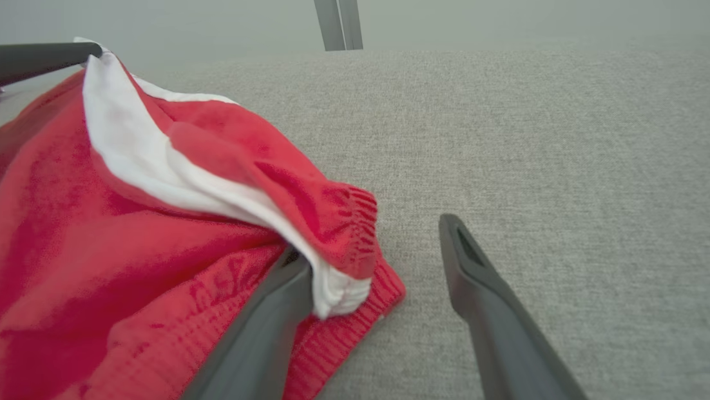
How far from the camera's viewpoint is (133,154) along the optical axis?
5.75 inches

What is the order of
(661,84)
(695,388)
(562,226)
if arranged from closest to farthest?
(695,388)
(562,226)
(661,84)

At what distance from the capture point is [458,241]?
93 mm

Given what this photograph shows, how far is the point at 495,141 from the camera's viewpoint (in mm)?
165

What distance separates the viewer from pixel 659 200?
0.126m

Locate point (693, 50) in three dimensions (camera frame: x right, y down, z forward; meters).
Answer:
(0.257, -0.114, 0.216)

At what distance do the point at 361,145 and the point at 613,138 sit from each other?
0.433 ft

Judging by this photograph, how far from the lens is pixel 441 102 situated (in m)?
0.199

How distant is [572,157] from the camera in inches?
5.91

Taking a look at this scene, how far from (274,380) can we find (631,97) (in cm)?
23.7

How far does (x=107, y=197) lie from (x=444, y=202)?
0.153m

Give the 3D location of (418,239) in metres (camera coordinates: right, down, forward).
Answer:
(0.026, 0.016, 0.130)

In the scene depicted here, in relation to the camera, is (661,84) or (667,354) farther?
(661,84)

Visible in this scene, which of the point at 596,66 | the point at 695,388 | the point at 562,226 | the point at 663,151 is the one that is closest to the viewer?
the point at 695,388

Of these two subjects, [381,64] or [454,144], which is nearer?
[454,144]

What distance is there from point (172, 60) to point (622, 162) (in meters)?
0.789

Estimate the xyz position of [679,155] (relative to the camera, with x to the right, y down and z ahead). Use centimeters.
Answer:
(15.8, -2.2, 14.2)

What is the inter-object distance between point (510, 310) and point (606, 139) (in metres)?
0.139

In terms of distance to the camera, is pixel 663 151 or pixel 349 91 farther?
pixel 349 91

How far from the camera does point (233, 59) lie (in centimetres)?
32.1

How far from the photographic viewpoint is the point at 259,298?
78mm

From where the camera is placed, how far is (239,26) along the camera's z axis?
605 mm

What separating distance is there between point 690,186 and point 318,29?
0.593 metres
